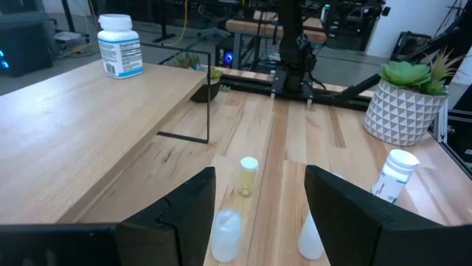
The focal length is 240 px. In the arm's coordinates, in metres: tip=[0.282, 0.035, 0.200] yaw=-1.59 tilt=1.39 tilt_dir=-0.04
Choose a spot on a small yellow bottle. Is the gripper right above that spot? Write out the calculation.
Small yellow bottle: at (249, 163)
Where the gripper would land: below the picture
Error right in the picture ≈ 0.019 m
Error up in the picture ≈ 0.198 m
Picture right, in the arm's axes = (cos(yaw), sin(yaw)) = (cos(-1.59), sin(-1.59)) = (-0.019, -1.000)
Picture up, in the arm's axes = (-sin(yaw), cos(yaw)) = (1.000, -0.019)
Move = error right · picture right + error up · picture up = 0.019 · (-0.019, -1.000) + 0.198 · (1.000, -0.019) = (0.198, -0.023) m
New position = tip + move = (0.282, 0.035) + (0.198, -0.023) = (0.480, 0.012) m
Length of the move = √(0.198² + (-0.023)²) = 0.199 m
Lined up (within 0.02 m)? 0.199 ≥ 0.02, so no
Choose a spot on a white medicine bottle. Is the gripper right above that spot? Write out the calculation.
White medicine bottle: at (119, 39)
Where the gripper would land: below the picture
Error right in the picture ≈ -0.177 m
Error up in the picture ≈ 0.264 m
Picture right, in the arm's axes = (cos(yaw), sin(yaw)) = (cos(-1.59), sin(-1.59)) = (-0.019, -1.000)
Picture up, in the arm's axes = (-sin(yaw), cos(yaw)) = (1.000, -0.019)
Move = error right · picture right + error up · picture up = -0.177 · (-0.019, -1.000) + 0.264 · (1.000, -0.019) = (0.267, 0.172) m
New position = tip + move = (0.282, 0.035) + (0.267, 0.172) = (0.549, 0.207) m
Length of the move = √(0.267² + 0.172²) = 0.318 m
Lined up (within 0.02 m)? 0.318 ≥ 0.02, so no
